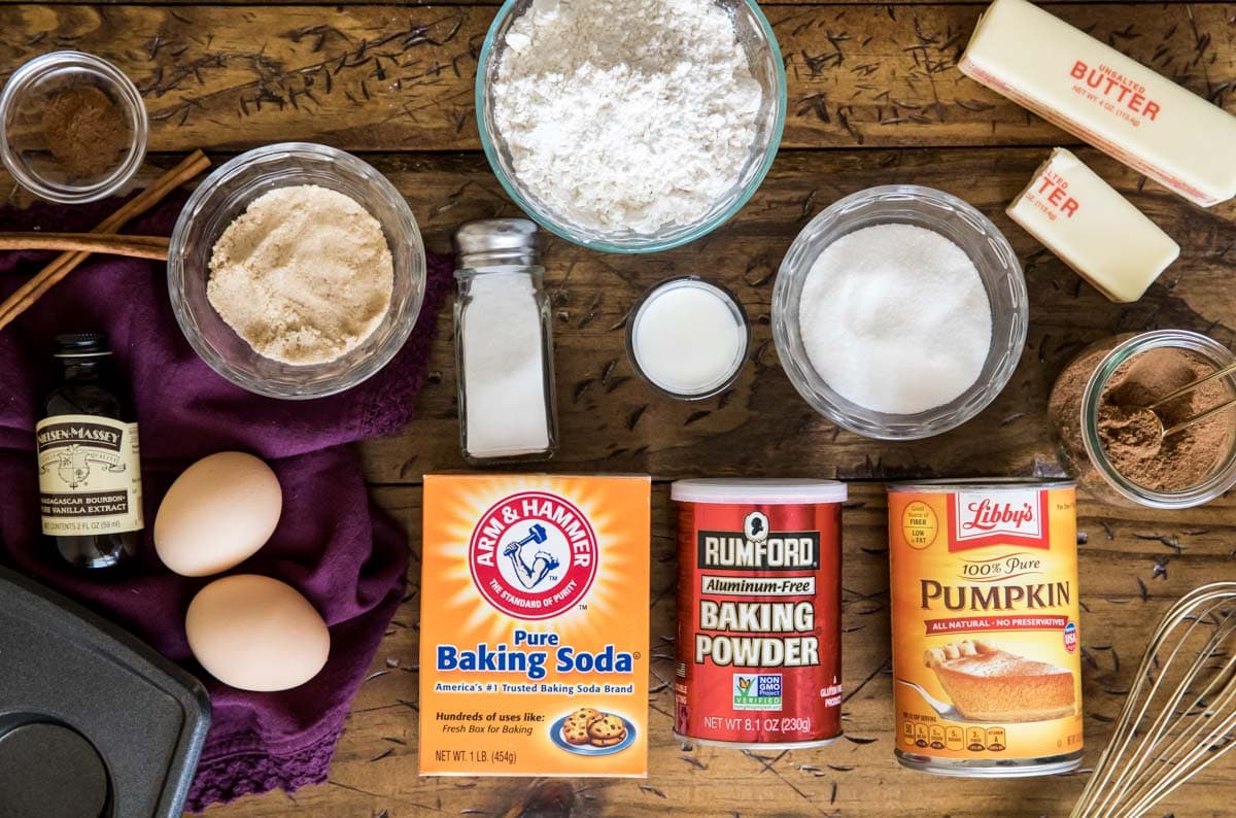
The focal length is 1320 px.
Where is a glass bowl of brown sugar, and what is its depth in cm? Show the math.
Position in the image: (234, 209)
Edges: (214, 172), (377, 370)
Apparent size = √((377 - 214)² + (370 - 172)²) = 256 px
Real size ≈ 10.3 cm
Depth = focal length · real size / apparent size = 1320 · 10.3 / 256 = 53.1 cm
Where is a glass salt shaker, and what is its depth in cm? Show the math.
Position in the image: (502, 345)
Edges: (494, 218), (512, 461)
Apparent size = √((512 - 494)² + (461 - 218)²) = 244 px
Real size ≈ 9.9 cm
Depth = focal length · real size / apparent size = 1320 · 9.9 / 244 = 53.6 cm
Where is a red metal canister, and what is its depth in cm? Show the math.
Position in the image: (759, 611)
Edges: (759, 479), (761, 747)
Apparent size = √((761 - 759)² + (747 - 479)²) = 268 px
Real size ≈ 10.3 cm
Depth = focal length · real size / apparent size = 1320 · 10.3 / 268 = 50.7 cm
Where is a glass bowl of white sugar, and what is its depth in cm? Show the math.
Position in the image: (898, 311)
Edges: (783, 359), (1020, 265)
Apparent size = √((1020 - 783)² + (359 - 265)²) = 255 px
Real size ≈ 10.4 cm
Depth = focal length · real size / apparent size = 1320 · 10.4 / 255 = 53.8 cm
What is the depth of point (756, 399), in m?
0.557
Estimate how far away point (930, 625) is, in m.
0.511
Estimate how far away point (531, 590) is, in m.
0.516
